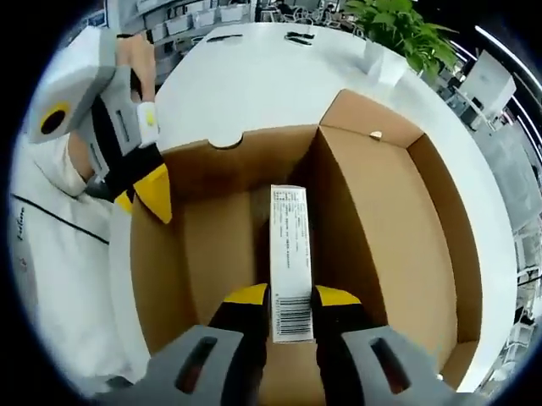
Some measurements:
Is the white bench @ 246,85 nearer the camera than the spot at pixel 191,291 is? Return a boolean.
False
Is the distance from the camera to the small carton @ 288,244 greater than the distance to the spot at pixel 368,316? Return a boolean.
True
How far does the shoe box @ 398,220 sit from the small carton @ 288,244 (centimetres)? Just the number.
8.9
Does the spot at pixel 207,212 or the spot at pixel 229,165 sit farther from the camera?
spot at pixel 207,212
